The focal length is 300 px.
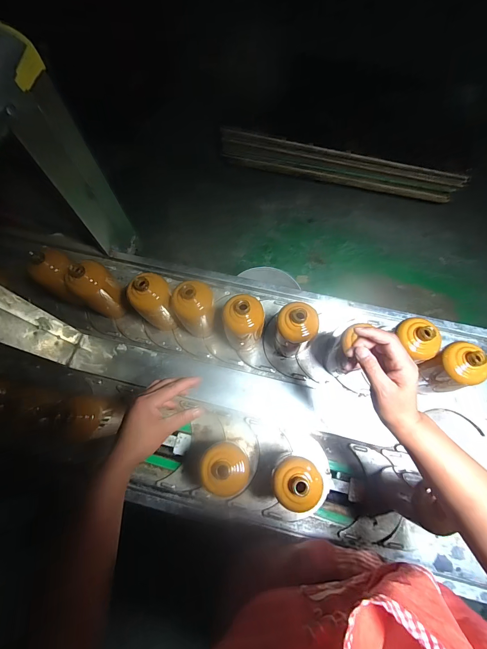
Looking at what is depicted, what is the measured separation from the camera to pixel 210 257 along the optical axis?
5.223 feet

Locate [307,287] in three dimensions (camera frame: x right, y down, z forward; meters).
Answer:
(0.318, -0.183, 1.494)

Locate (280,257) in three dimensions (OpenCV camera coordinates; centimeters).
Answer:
(19.6, -35.0, 156.6)

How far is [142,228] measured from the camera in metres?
1.668

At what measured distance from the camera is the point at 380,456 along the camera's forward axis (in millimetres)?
629

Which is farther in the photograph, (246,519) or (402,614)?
(246,519)

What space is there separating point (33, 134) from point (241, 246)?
43.84 inches

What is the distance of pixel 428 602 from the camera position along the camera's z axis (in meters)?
0.194

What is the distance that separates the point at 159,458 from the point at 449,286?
5.643 feet

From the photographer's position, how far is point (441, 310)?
1.473m

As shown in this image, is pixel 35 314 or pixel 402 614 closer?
pixel 402 614

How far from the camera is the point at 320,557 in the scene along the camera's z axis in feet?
1.403

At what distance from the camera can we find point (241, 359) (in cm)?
69.8

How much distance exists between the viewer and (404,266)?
1610 mm

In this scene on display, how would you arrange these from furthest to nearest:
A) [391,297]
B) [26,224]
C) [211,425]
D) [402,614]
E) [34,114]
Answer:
[391,297] → [26,224] → [211,425] → [34,114] → [402,614]

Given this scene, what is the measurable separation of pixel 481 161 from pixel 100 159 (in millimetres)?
1796

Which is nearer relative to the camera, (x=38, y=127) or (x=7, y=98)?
(x=7, y=98)

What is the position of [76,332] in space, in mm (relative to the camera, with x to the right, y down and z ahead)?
(-401, 18, 713)

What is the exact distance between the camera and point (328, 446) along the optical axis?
64.4 centimetres

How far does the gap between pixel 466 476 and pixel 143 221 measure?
5.641 ft

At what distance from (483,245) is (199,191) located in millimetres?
1514

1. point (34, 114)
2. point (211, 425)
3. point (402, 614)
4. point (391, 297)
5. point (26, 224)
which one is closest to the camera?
point (402, 614)

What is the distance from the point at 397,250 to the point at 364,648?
1689 mm
